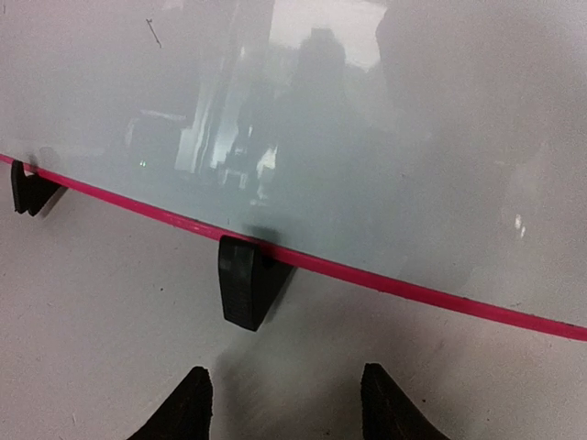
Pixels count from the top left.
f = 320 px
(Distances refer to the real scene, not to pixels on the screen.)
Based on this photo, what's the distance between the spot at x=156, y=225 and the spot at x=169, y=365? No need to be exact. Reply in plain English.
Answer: Going straight from the spot at x=156, y=225 to the spot at x=169, y=365 covers 7 centimetres.
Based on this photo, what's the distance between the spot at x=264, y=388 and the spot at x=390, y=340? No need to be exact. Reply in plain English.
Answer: Going straight from the spot at x=264, y=388 to the spot at x=390, y=340 covers 5 centimetres.
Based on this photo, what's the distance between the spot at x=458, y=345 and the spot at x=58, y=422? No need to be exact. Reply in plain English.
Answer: Going straight from the spot at x=458, y=345 to the spot at x=58, y=422 covers 17 centimetres.
